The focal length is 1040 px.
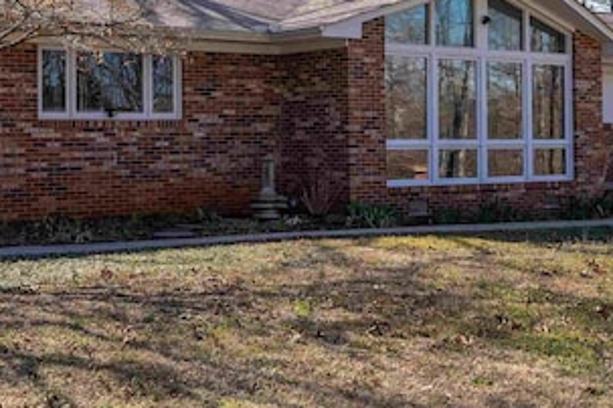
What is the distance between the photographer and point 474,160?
15.4 m

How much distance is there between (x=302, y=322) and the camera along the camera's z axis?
25.8 ft

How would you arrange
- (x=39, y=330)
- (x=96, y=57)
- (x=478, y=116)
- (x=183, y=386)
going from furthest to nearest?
(x=478, y=116) > (x=96, y=57) > (x=39, y=330) > (x=183, y=386)

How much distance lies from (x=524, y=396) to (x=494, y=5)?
33.4 ft

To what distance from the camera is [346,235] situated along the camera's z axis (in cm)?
1281

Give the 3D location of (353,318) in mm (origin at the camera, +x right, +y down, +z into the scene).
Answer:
(352, 862, 8021)

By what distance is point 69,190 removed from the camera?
1342 centimetres

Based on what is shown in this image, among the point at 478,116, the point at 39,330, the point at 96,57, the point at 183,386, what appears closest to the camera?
the point at 183,386

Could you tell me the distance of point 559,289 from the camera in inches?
367

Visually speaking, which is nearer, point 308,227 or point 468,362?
point 468,362

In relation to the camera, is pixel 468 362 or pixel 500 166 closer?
pixel 468 362

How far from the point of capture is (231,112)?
14.7 meters

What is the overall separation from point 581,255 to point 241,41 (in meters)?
5.74

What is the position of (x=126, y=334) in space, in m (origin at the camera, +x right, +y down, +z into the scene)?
(-1.25, 0.90, 7.30)

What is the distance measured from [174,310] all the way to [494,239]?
5.69 metres

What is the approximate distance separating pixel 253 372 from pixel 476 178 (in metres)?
9.51

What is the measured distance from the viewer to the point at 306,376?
6.44 meters

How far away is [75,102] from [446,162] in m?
5.37

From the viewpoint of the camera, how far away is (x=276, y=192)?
14692mm

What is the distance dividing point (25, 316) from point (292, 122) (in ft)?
25.3

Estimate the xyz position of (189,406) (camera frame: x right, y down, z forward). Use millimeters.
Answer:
(-642, 1105, 5784)

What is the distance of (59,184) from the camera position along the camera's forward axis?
13.4 meters

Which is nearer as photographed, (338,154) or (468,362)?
(468,362)
